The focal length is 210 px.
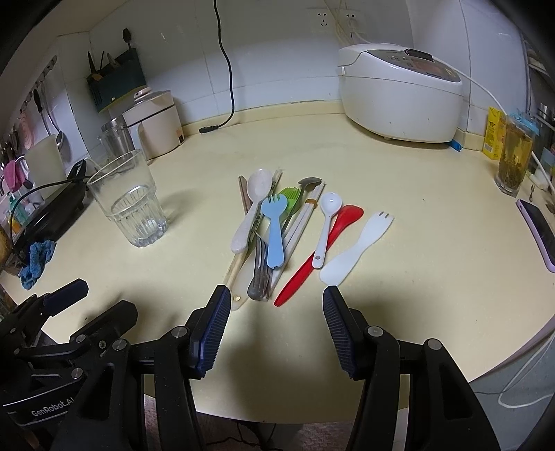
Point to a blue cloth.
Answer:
(36,258)

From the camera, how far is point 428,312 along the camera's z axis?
125mm

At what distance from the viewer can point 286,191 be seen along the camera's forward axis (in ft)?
0.82

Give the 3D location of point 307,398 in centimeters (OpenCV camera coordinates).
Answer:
(2.0, 10.0, 10.3)

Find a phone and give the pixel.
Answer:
(537, 230)

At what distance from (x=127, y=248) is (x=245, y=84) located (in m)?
0.58

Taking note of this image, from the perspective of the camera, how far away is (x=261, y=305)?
0.521 feet

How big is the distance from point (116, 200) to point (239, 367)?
8.39 inches

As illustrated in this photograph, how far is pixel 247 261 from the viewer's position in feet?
0.63

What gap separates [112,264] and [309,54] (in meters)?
0.70

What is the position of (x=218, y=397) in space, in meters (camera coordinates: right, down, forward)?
(-0.038, 0.108, 0.110)

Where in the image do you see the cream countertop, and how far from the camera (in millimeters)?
[416,243], 175 millimeters

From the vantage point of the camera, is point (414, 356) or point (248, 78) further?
point (248, 78)

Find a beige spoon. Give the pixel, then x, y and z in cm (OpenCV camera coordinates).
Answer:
(251,210), at (-2.4, -2.8, 22.3)

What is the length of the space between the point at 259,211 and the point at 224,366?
0.16 metres

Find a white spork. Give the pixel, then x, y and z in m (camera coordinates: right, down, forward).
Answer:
(357,248), at (0.074, 0.011, 0.182)

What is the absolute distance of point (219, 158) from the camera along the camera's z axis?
0.42 m

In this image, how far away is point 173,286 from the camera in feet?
0.62

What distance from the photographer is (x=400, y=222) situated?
0.20 metres

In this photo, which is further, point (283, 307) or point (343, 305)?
point (283, 307)

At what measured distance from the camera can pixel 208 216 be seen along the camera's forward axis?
0.868ft

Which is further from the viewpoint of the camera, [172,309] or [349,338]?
[172,309]

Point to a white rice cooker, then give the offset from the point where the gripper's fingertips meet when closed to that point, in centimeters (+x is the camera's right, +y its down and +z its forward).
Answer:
[398,93], offset (21.0, -27.9, 12.7)
